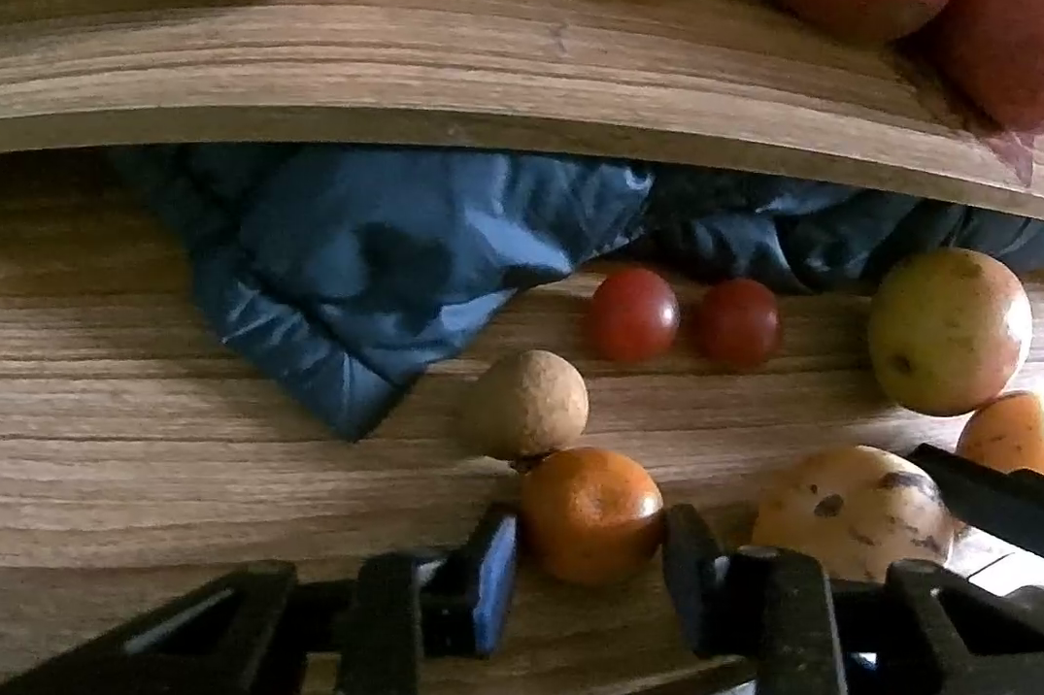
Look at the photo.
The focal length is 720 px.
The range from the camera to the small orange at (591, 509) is 0.152 m.
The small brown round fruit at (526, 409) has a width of 0.029 m.
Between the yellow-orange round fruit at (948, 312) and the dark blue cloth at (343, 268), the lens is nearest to the dark blue cloth.
